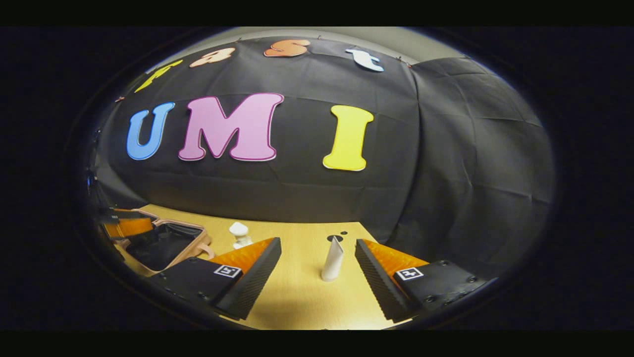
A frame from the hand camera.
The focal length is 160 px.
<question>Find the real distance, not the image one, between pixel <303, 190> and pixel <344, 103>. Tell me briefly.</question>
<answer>Pixel <303, 190> and pixel <344, 103> are 15.8 inches apart.</answer>
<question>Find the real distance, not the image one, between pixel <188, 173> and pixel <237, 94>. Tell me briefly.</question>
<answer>Pixel <188, 173> and pixel <237, 94> are 14.6 inches apart.</answer>
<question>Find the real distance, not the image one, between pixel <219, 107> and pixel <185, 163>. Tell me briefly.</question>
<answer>Pixel <219, 107> and pixel <185, 163> are 10.3 inches apart.</answer>
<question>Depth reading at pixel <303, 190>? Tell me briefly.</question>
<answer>The depth of pixel <303, 190> is 22.6 inches.</answer>
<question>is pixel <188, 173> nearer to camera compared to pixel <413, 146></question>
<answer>Yes</answer>
